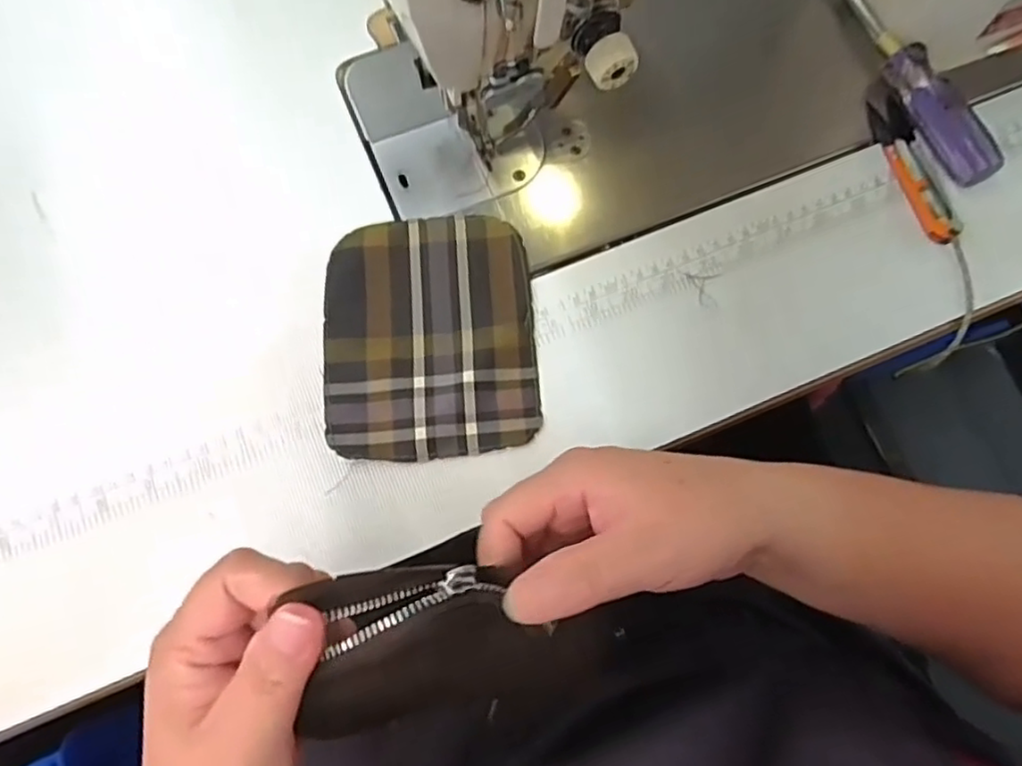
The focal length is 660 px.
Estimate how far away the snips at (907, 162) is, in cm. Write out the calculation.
Edge pixels: (870, 84), (944, 245)
True size ≈ 10.8 cm
Size in pixels = sqrt((944 - 870)^2 + (245 - 84)^2) = 177 px
Depth = focal length * true size / size in pixels = 660 * 10.8 / 177 = 40.3 cm
